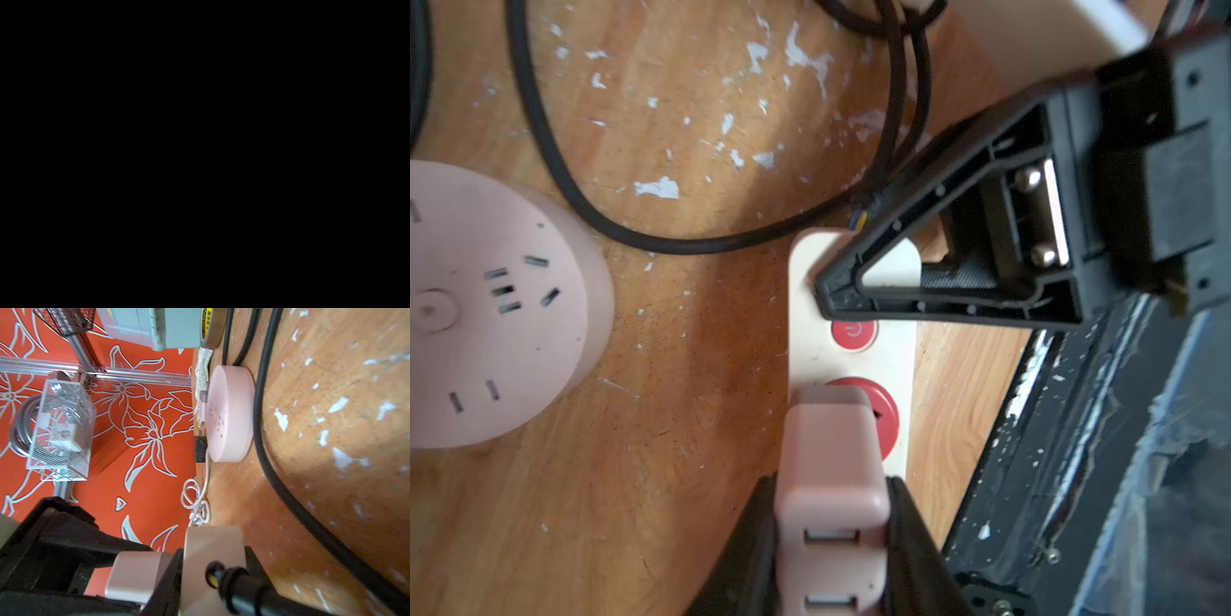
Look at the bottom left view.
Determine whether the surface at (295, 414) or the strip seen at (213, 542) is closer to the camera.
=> the strip seen at (213, 542)
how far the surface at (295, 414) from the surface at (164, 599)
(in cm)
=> 11.3 cm
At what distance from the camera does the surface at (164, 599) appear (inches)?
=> 2.5 in
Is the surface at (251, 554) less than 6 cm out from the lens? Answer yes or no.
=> no
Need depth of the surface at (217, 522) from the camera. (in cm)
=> 31.4 cm
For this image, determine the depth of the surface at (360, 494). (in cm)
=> 6.9 cm
